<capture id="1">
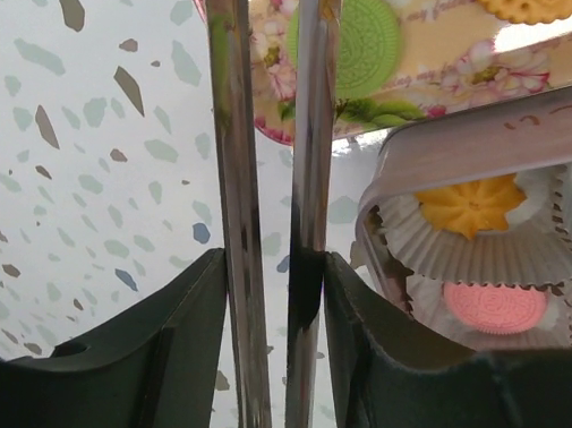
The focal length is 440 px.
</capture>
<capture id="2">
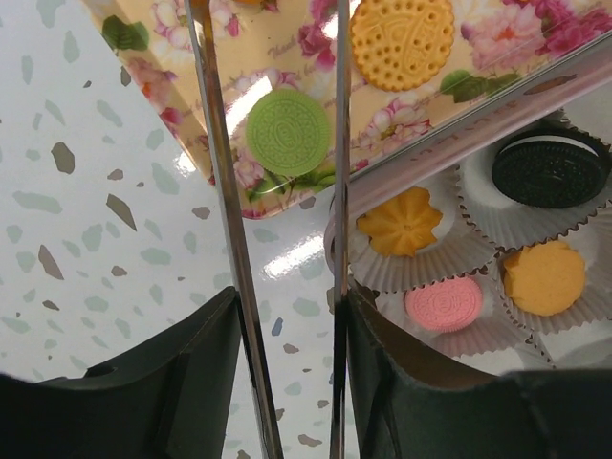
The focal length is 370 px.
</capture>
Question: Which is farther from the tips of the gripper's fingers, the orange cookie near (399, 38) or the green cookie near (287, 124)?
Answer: orange cookie

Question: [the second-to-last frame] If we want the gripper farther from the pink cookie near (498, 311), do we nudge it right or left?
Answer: left

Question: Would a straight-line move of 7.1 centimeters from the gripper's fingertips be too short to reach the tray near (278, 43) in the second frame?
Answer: yes

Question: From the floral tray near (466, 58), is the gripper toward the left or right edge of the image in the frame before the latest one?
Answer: left

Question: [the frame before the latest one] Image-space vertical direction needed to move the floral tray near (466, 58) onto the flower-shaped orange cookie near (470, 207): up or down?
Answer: down

